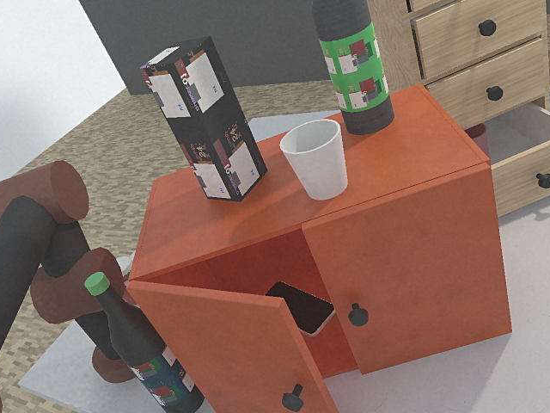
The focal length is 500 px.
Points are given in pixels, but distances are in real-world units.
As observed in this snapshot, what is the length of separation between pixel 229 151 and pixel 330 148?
0.518 feet

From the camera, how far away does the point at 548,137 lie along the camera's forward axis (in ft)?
3.343

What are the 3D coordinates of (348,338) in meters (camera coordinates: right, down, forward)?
(0.108, 0.194, 0.740)

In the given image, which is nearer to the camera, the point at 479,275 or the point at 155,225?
the point at 479,275

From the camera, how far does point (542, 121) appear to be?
3.336 ft

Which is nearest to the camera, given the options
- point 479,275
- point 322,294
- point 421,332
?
point 479,275

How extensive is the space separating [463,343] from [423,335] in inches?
2.79

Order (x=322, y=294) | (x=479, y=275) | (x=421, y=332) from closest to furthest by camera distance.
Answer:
(x=479, y=275) < (x=421, y=332) < (x=322, y=294)

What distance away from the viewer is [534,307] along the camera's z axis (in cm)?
78.2

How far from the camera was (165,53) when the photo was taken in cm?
66.0

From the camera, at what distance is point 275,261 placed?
3.310 ft

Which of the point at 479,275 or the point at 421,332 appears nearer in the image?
the point at 479,275

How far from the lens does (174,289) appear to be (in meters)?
0.618

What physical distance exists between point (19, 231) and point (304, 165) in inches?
18.25

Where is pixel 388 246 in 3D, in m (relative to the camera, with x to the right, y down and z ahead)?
(0.146, 0.052, 0.649)

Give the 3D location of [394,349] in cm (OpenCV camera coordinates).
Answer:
(18.2, 21.7, 76.1)

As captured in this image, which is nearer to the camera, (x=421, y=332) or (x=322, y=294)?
(x=421, y=332)

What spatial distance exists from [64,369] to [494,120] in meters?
1.113

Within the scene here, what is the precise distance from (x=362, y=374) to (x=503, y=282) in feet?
0.839

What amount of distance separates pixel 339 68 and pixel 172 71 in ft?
0.766

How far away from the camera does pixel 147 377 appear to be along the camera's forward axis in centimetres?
78.0

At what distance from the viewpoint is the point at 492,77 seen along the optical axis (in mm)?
944

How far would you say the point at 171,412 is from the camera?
0.836 metres
